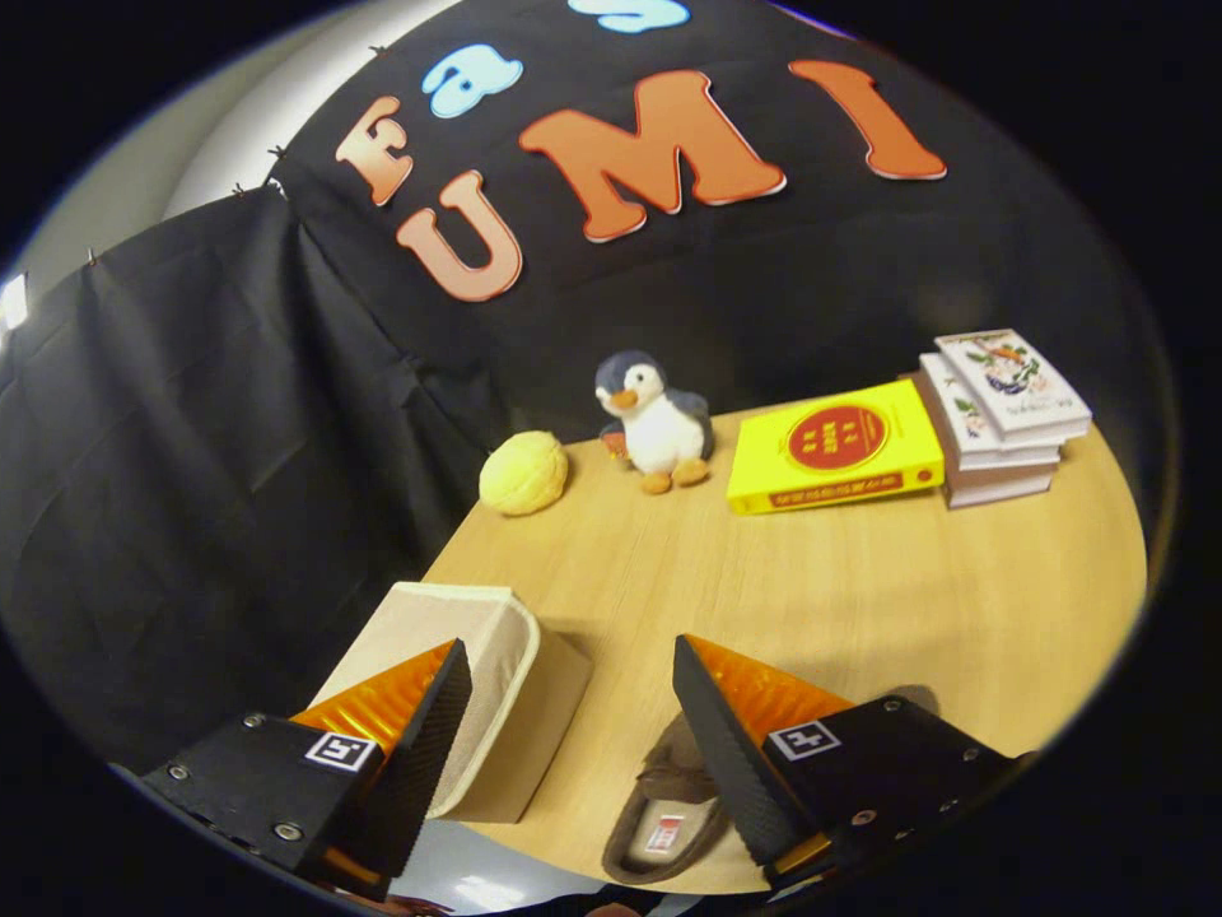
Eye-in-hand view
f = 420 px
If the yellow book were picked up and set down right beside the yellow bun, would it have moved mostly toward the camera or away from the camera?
away from the camera
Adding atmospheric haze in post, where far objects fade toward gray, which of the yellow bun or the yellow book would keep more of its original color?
the yellow book
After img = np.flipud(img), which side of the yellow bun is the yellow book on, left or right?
right
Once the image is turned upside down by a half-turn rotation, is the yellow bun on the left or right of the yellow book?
right
